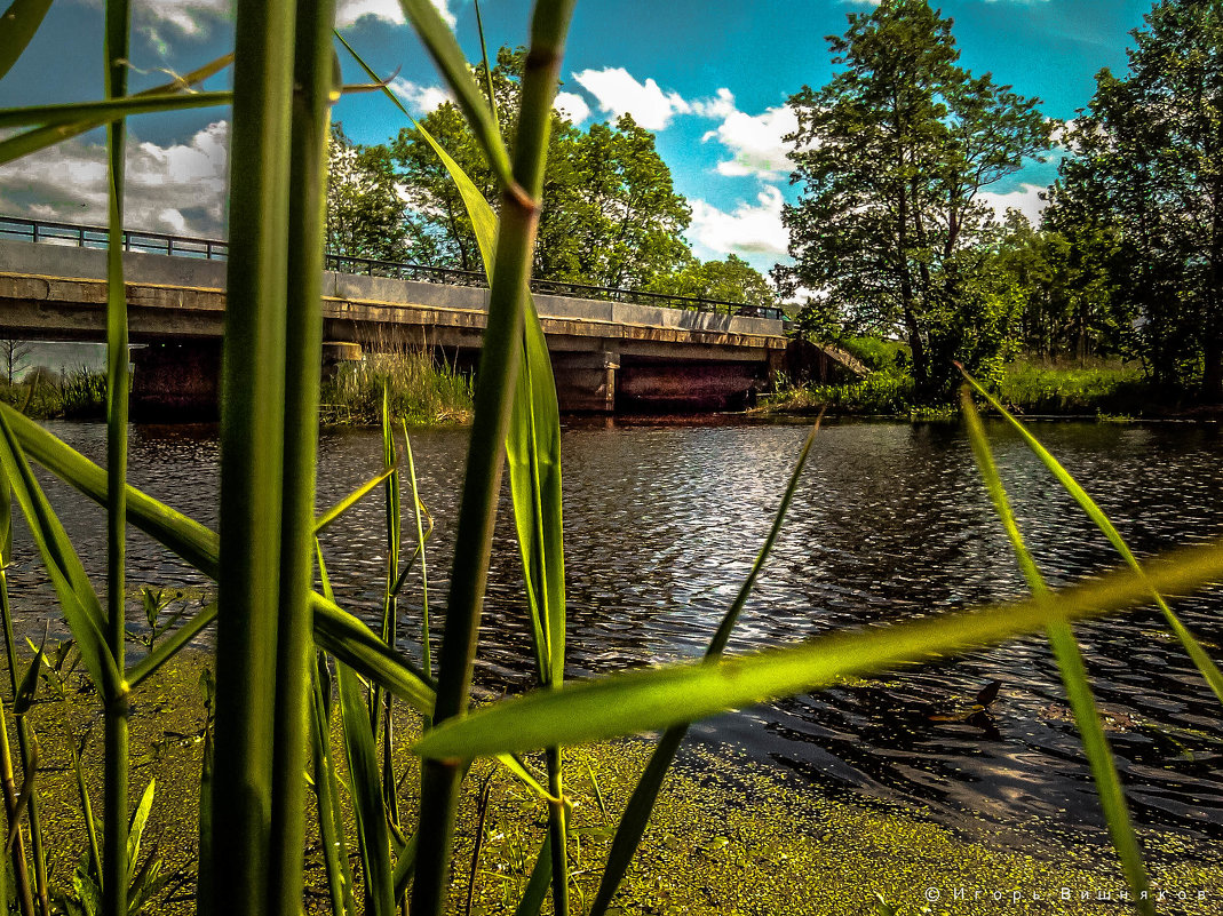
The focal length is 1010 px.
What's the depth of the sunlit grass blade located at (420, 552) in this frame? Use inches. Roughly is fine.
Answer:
29
